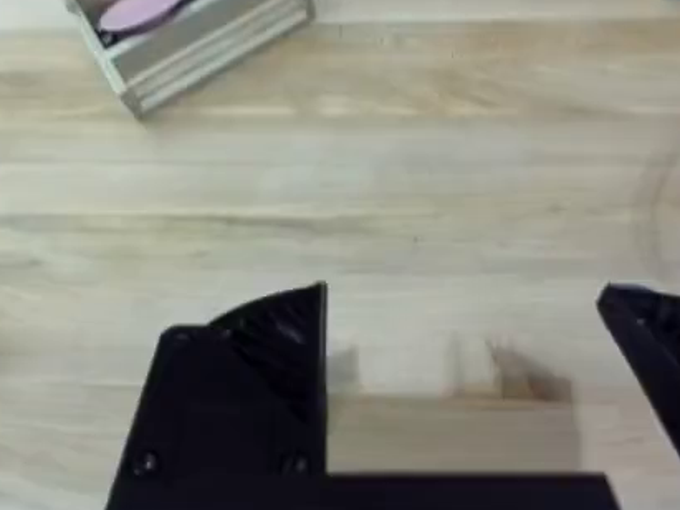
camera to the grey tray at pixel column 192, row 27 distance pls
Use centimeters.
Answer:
Somewhere near 51.9 centimeters.
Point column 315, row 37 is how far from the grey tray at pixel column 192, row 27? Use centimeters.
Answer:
It comes to 10.8 centimeters.
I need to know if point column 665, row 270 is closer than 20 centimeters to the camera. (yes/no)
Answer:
no
